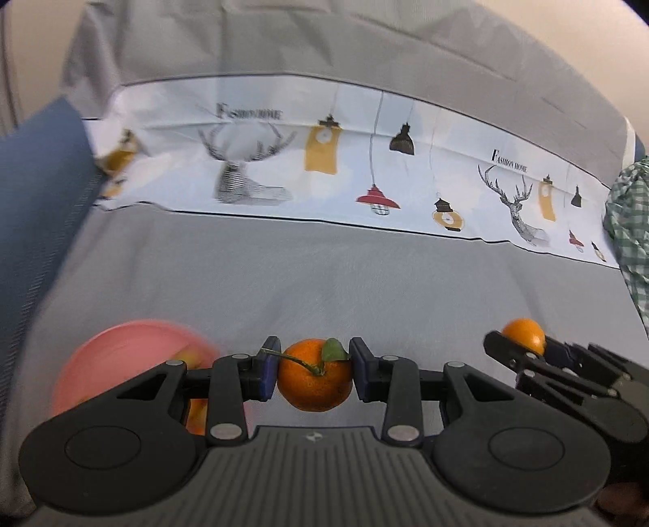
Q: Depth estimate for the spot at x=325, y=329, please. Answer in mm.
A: 339 millimetres
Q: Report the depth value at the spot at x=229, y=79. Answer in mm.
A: 428 millimetres
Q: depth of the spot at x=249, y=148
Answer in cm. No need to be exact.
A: 49 centimetres
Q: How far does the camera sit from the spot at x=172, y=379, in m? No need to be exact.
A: 0.08 metres
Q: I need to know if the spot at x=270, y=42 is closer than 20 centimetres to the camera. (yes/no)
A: No
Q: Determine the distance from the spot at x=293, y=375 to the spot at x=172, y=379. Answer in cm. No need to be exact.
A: 6 centimetres
